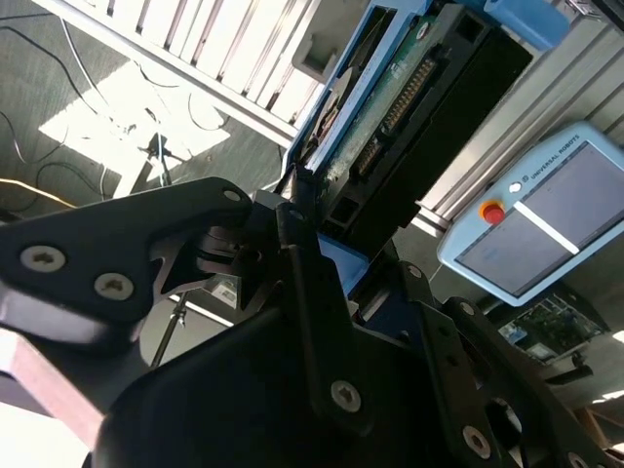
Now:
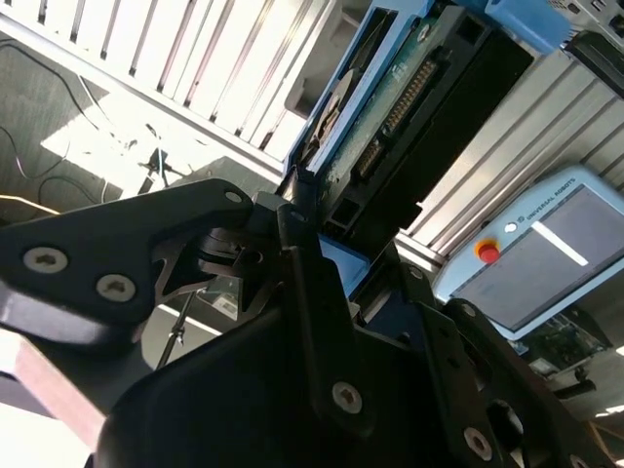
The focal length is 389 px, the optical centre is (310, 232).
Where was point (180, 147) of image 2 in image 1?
[180, 132]
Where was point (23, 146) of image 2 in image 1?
[21, 131]
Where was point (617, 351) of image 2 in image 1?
[614, 336]
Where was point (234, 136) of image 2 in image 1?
[241, 97]
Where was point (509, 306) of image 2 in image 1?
[512, 271]
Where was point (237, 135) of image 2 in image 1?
[243, 95]
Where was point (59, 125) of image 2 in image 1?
[58, 109]
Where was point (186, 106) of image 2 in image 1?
[193, 65]
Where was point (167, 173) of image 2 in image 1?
[166, 158]
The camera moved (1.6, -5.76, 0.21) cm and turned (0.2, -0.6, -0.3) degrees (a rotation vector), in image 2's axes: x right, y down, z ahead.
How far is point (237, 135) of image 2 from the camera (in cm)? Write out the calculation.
In image 1: (243, 95)
Lens distortion: small
Without the rotation = (243, 95) rotated by (-0.2, 0.6, 0.3) degrees = (248, 96)
Disparity in y = 96 - 135 = -39 px
Pixels from centre = 96 - 232 = -136 px
Depth = (focal length · move down - pixels from centre · move ahead) / disparity = (389 · (-5.76) - (-136) · 0.21) / (-39) = (-2240.64 - (-28.56)) / (-39) = -2212.08 / (-39) = 56.7 cm
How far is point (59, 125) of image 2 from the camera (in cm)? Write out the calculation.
In image 1: (58, 109)
Lens distortion: small
Without the rotation = (58, 109) rotated by (-0.2, 0.6, 0.3) degrees = (65, 110)
Disparity in y = 110 - 125 = -15 px
Pixels from centre = 110 - 232 = -122 px
Depth = (focal length · move down - pixels from centre · move ahead) / disparity = (389 · (-5.76) - (-122) · 0.21) / (-15) = (-2240.64 - (-25.62)) / (-15) = -2215.02 / (-15) = 147.7 cm
